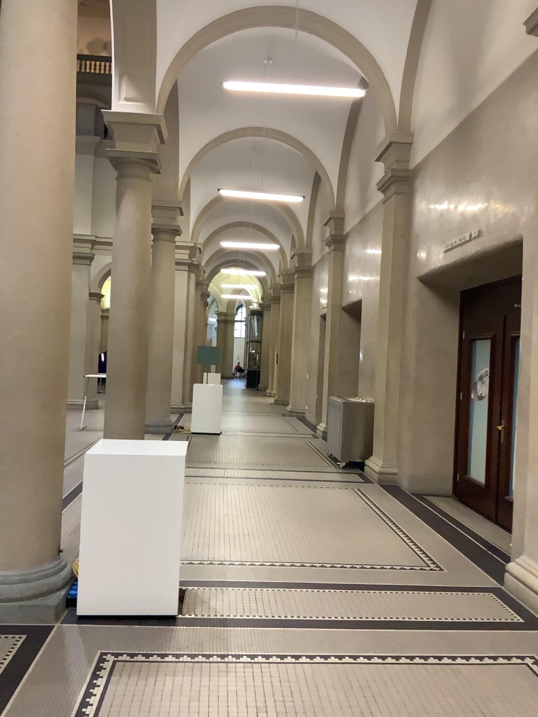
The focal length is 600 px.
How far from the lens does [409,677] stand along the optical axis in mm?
3080

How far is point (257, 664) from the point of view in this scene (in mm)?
3160

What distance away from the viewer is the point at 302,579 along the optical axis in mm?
4312

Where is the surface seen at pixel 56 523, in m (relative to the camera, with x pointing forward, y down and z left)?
(3.84, 1.11, 1.36)

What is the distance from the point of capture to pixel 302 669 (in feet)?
10.2

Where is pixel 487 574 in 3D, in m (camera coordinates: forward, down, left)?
(4.65, 1.74, -1.71)

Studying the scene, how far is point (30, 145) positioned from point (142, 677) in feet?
10.1

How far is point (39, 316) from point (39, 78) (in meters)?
1.45

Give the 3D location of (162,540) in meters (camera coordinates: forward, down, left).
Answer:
(3.62, 1.15, 0.64)

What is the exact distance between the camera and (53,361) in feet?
12.3

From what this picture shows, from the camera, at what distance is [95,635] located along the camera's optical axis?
3359 mm

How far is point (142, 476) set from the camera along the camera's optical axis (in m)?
3.65

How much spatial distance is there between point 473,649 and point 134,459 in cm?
226

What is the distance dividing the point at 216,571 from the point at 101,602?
1.02 m

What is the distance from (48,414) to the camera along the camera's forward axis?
3.75 m

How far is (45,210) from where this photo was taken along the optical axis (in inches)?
145
